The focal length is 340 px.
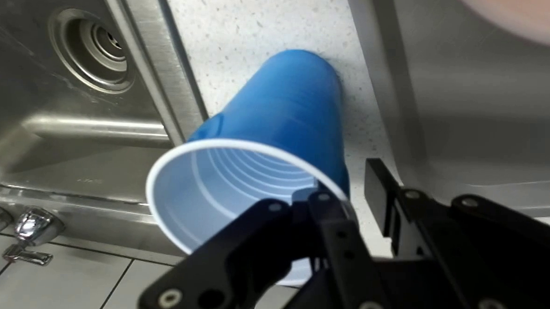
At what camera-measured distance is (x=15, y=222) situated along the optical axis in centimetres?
53.7

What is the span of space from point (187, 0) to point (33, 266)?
0.528m

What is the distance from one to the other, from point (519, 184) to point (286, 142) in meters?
0.201

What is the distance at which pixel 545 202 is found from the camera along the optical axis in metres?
0.226

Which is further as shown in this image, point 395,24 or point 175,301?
point 395,24

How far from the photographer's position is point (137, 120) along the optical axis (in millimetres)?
475

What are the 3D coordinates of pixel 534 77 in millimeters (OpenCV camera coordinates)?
(144, -43, 183)

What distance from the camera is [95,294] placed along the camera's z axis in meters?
0.485

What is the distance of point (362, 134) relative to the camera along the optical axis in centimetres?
24.6

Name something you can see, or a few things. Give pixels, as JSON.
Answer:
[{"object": "blue cup", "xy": [297, 102]}]

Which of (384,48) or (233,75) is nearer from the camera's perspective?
(384,48)

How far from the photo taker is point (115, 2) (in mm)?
229

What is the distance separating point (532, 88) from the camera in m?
0.188

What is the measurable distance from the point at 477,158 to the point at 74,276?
1.788 feet

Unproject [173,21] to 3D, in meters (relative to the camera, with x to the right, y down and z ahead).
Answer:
(-0.068, -0.089, 0.227)

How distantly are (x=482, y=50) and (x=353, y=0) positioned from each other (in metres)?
0.077

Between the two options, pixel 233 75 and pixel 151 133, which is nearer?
pixel 233 75

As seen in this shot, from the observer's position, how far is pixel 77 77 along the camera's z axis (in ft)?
1.586
